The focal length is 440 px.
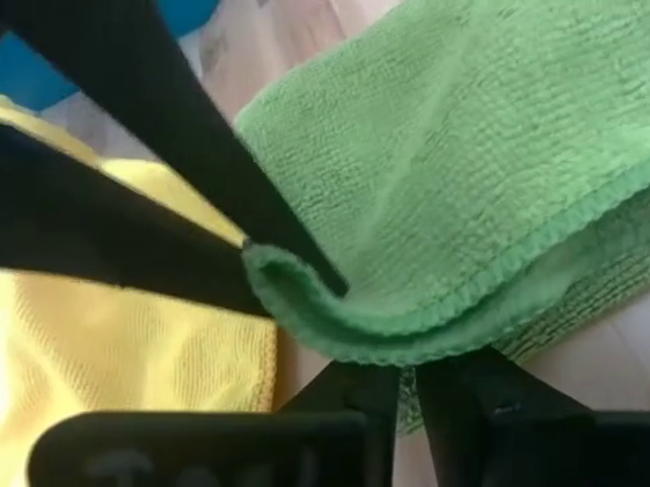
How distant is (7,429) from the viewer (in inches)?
7.77

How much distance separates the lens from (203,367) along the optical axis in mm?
155

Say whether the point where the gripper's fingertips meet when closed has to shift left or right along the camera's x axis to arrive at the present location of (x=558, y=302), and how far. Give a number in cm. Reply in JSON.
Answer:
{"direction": "right", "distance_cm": 3.2}

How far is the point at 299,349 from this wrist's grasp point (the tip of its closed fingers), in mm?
45

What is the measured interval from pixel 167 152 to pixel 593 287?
0.088 m

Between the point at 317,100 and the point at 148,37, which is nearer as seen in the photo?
the point at 148,37

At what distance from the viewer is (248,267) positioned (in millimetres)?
73

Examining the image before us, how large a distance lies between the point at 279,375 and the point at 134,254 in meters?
0.086

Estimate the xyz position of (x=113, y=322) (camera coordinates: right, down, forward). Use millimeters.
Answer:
(-87, 33, 190)

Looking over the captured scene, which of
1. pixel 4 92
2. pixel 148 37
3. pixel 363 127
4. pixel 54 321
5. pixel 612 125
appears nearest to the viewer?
pixel 148 37

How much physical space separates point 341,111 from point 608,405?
10.4 centimetres

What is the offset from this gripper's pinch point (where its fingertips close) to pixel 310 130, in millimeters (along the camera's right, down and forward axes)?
(-24, -54, 30)

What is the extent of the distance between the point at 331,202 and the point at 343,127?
0.024m

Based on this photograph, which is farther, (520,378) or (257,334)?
(257,334)

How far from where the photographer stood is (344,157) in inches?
5.14

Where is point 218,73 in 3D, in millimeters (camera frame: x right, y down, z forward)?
(-52, -85, 225)

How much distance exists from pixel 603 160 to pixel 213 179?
7.2 centimetres

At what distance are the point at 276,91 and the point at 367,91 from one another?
3.1cm

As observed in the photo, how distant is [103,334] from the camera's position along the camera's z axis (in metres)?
0.188

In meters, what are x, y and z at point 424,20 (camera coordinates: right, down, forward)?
(0.029, -0.065, 0.126)

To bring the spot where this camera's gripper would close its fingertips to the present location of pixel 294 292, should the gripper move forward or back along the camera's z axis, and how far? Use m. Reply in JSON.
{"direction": "back", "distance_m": 0.031}

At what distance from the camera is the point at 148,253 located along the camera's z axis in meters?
0.067

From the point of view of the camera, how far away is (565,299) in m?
0.093

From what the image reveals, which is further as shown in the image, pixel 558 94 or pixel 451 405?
pixel 558 94

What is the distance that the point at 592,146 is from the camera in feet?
0.274

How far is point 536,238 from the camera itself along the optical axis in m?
0.076

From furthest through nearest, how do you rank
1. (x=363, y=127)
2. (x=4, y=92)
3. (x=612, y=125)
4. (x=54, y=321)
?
1. (x=4, y=92)
2. (x=54, y=321)
3. (x=363, y=127)
4. (x=612, y=125)
